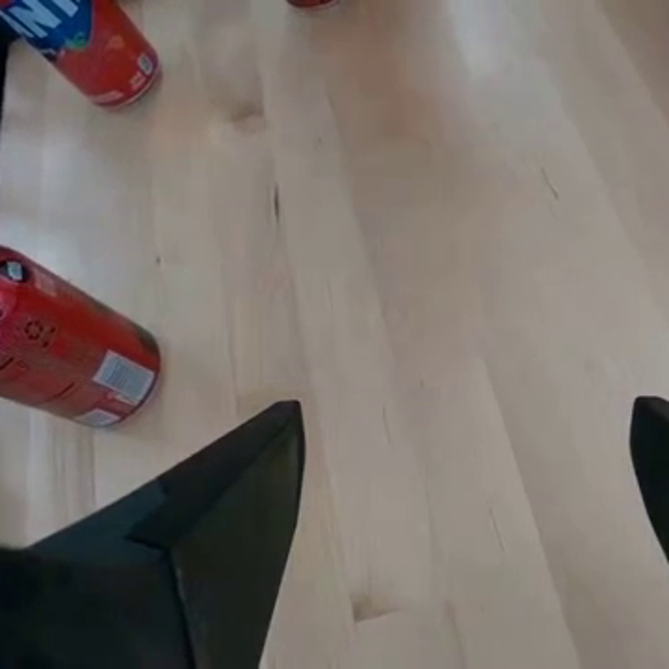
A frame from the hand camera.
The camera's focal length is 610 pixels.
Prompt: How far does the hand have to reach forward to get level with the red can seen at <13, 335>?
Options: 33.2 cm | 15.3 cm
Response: 15.3 cm

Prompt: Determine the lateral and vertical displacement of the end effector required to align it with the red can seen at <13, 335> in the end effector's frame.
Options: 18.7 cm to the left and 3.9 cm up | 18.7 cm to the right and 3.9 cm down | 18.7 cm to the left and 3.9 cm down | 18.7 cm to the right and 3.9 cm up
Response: 18.7 cm to the left and 3.9 cm down

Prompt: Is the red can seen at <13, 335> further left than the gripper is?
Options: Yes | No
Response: Yes

